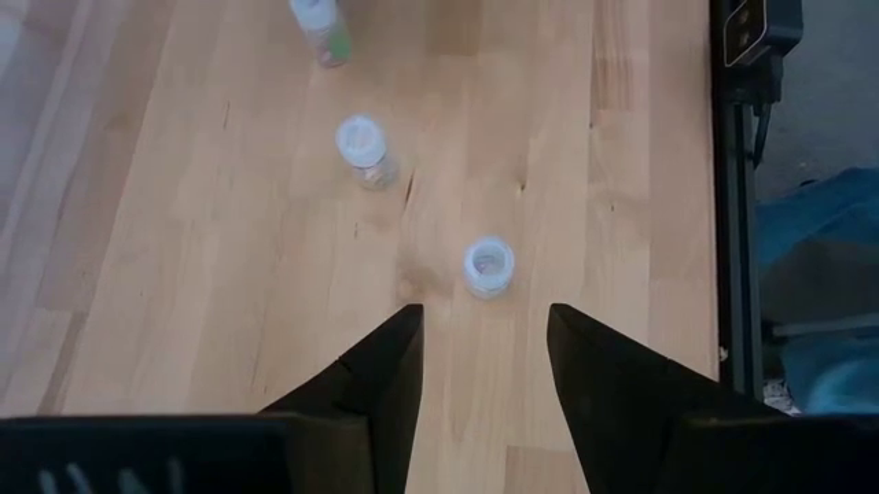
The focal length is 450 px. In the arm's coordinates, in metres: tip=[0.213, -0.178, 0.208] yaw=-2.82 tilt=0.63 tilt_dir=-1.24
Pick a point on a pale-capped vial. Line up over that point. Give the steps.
Pale-capped vial: pixel (489, 268)
Where the gripper would land: (461, 361)
Error right in the picture ≈ 0.017 m
Error up in the picture ≈ 0.057 m
Picture right, in the arm's axes = (cos(yaw), sin(yaw)) = (cos(-2.82), sin(-2.82)) = (-0.949, -0.316)
Picture up, in the arm's axes = (-sin(yaw), cos(yaw)) = (0.316, -0.949)
Move = error right × picture right + error up × picture up = 0.017 × (-0.949, -0.316) + 0.057 × (0.316, -0.949) = (0.002, -0.059) m
Target = tip + move = (0.213, -0.178) + (0.002, -0.059) = (0.215, -0.237) m
Length of the move = √(0.002² + (-0.059)²) = 0.059 m
Lined up to begin with (within 0.02 m)? 0.059 ≥ 0.02, so no
